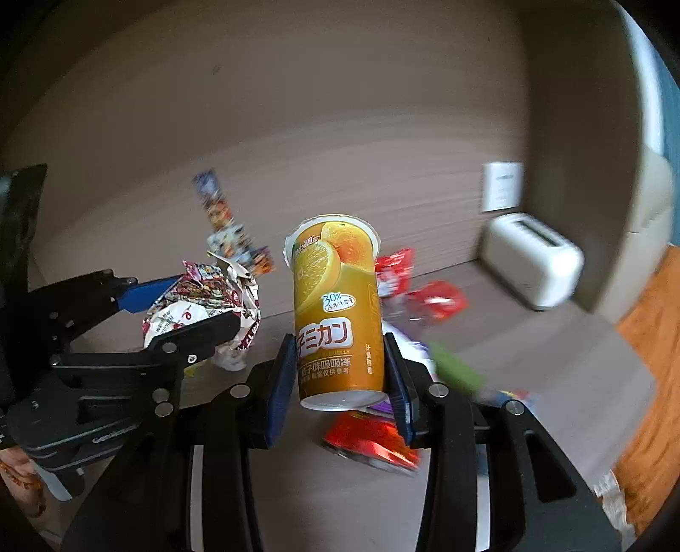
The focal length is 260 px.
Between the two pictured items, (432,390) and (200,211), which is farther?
(200,211)

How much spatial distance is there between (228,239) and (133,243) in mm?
150

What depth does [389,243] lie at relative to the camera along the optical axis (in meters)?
0.389

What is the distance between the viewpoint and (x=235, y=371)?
0.334 m

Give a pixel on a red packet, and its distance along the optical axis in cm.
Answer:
[369, 441], 19.9 cm

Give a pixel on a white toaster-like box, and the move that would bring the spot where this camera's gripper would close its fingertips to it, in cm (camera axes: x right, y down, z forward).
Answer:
[531, 259], offset (28.3, -6.6, 18.0)

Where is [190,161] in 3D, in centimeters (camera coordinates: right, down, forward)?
(-17.8, -14.0, 25.2)

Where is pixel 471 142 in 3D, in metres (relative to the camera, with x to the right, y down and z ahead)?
(0.199, -0.206, 0.315)

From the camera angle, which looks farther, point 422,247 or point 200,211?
point 422,247

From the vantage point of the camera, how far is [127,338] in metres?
0.383

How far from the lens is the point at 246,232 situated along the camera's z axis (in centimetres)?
32.6

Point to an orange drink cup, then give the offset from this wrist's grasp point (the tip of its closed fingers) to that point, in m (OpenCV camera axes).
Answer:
(335,310), offset (-0.002, -0.024, -0.025)

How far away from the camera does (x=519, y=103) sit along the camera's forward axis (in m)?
0.281

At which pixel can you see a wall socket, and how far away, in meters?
(501, 187), 0.366 meters

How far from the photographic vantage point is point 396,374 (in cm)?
8.9

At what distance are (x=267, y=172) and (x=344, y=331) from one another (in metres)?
0.255

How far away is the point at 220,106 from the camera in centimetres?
22.4

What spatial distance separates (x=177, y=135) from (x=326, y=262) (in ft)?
0.877

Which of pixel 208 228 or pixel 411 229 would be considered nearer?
pixel 208 228

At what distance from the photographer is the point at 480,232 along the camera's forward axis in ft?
1.374

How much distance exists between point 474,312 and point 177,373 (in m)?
0.378
